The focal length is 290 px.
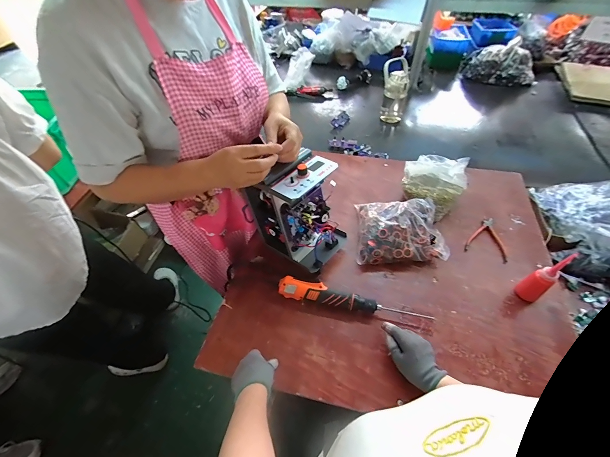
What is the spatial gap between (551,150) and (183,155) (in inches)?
54.70

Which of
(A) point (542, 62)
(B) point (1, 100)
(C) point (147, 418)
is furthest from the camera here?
(A) point (542, 62)

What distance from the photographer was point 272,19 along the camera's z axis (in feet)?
6.937

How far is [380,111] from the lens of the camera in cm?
133.3

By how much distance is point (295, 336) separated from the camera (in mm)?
643

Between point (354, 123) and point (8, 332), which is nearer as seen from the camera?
point (8, 332)

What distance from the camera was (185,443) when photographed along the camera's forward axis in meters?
1.127

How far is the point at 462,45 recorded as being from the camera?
163.5cm

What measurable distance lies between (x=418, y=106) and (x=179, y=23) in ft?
3.983

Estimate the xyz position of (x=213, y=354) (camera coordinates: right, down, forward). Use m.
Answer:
(-0.197, 0.273, 0.623)

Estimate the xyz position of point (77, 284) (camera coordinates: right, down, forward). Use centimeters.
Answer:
(-56.8, 13.9, 71.9)

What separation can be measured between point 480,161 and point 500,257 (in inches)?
23.47

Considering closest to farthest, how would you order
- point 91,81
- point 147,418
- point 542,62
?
point 91,81 < point 147,418 < point 542,62

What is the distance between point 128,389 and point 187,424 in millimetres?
299

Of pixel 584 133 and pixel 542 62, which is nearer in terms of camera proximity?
pixel 584 133

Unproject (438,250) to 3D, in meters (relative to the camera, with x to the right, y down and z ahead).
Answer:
(0.336, 0.054, 0.725)

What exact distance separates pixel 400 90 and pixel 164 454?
169.9 centimetres

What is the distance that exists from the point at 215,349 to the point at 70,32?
24.13 inches

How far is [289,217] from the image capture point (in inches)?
24.95

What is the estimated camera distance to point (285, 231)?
2.187 ft

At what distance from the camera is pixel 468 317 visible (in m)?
0.658

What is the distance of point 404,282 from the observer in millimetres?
720
